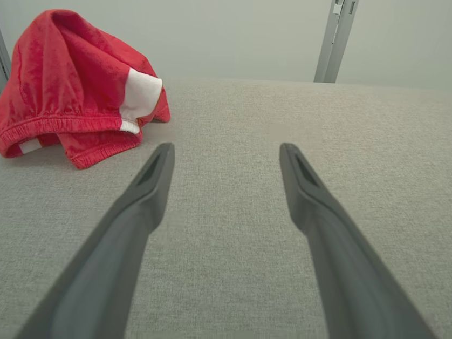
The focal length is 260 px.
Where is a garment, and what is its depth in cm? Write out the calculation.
Pixel: (82, 96)
Edge pixels: (68, 157), (107, 34)
Apparent size = sqrt((107 - 68)^2 + (157 - 34)^2) = 129 px
Real size: about 13.5 cm
Distance = focal length * real size / apparent size = 260 * 13.5 / 129 = 27.2 cm
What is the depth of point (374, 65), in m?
0.82
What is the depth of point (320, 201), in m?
0.08
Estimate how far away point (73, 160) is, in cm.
27.4
